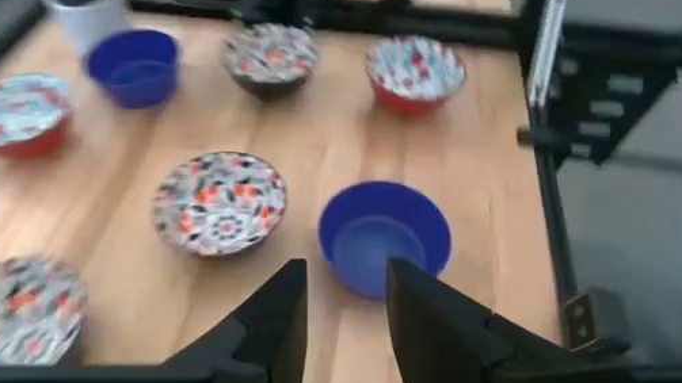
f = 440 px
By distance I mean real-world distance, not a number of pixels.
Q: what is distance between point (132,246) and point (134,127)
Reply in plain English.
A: The segment joining point (132,246) and point (134,127) has a length of 17.2 centimeters.
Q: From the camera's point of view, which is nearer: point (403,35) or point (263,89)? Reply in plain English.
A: From the camera's viewpoint, the closer of point (403,35) and point (263,89) is point (263,89).
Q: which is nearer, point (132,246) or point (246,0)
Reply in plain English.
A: Of point (132,246) and point (246,0), the camera is closer to point (132,246).
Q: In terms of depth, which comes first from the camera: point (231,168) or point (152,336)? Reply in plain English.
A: When point (231,168) and point (152,336) are compared by distance to the camera, the closer is point (152,336).
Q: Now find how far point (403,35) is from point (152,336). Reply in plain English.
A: The segment joining point (152,336) and point (403,35) has a length of 52.9 centimeters.
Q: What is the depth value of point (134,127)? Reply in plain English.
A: From the viewpoint of this photo, point (134,127) is 51.9 centimeters away.
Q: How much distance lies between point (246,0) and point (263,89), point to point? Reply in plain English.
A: distance from point (246,0) to point (263,89) is roughly 22.1 centimeters
